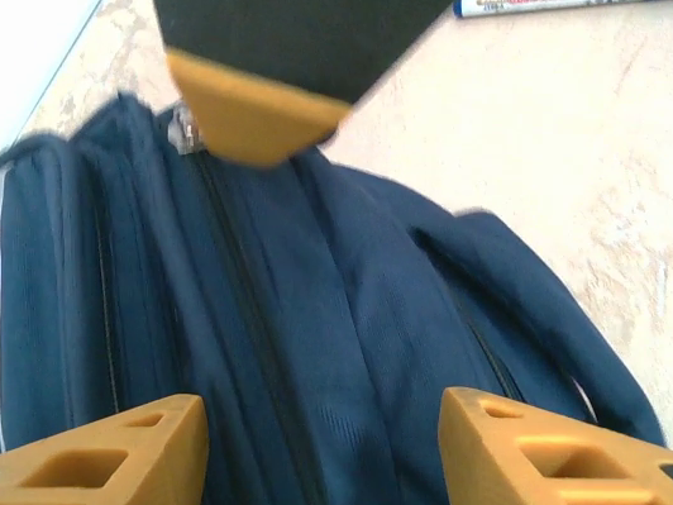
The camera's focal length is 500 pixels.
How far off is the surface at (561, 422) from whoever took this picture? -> 0.077 m
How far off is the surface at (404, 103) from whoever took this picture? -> 0.299 m
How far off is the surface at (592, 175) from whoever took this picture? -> 0.244 m
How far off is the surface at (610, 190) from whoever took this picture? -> 0.238 m
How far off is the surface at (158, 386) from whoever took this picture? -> 0.111 m
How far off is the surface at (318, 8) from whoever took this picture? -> 0.078 m
